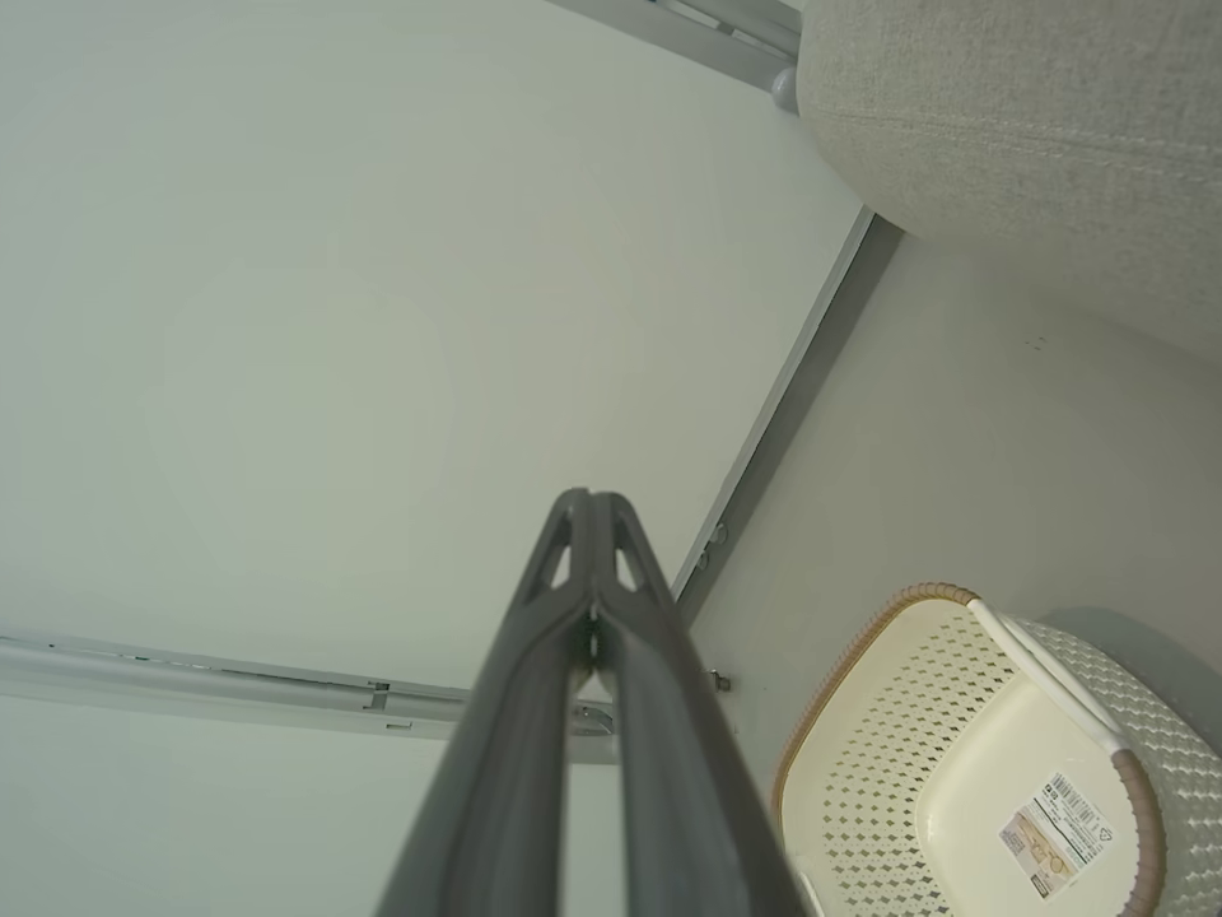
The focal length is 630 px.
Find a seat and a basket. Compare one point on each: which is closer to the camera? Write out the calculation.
Seat: at (1092, 154), depth ~ 20.0 cm
Basket: at (866, 661), depth ~ 48.2 cm
Comparison: 20.0 < 48.2
Closer to the camera: seat
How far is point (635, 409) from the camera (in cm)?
81.4
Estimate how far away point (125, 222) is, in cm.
64.7
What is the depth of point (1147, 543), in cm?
43.5
